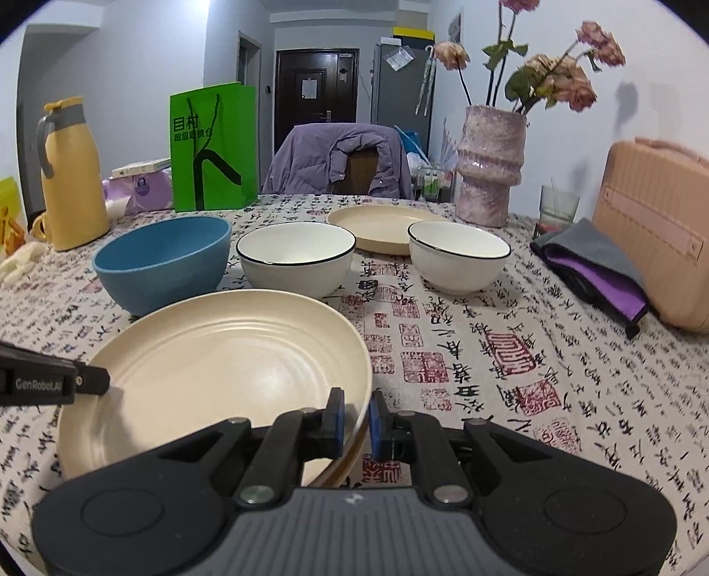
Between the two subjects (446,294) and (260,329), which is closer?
(260,329)

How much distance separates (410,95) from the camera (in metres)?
2.550

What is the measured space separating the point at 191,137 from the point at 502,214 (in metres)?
0.669

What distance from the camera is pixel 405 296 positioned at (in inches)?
13.86

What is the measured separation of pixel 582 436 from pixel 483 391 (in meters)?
0.090

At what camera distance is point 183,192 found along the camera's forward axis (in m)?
0.619

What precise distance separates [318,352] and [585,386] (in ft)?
0.764

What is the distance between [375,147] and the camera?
46.04 inches

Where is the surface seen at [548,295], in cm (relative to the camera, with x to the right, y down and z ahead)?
(25.3, -3.3, 37.9)

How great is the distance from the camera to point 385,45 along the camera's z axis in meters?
2.277

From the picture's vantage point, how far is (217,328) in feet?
0.753

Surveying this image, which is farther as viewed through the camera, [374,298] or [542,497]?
[374,298]

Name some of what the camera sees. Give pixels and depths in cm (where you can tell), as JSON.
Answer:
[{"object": "green paper bag", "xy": [213, 149], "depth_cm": 57.1}, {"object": "grey-and-purple pouch", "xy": [594, 266], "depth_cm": 35.8}, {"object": "worktop", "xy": [510, 355], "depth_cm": 27.4}, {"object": "drinking glass", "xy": [559, 208]}, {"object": "yellow thermos jug", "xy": [71, 177]}, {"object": "purple jacket", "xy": [337, 160], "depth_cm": 120.2}]

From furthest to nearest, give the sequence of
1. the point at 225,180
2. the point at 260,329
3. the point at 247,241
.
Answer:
the point at 225,180 → the point at 247,241 → the point at 260,329

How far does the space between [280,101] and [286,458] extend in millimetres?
5248

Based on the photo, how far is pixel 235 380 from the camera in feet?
0.652

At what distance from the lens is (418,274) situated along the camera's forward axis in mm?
397

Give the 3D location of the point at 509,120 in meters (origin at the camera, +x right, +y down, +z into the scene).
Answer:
(0.287, -0.373, 0.483)
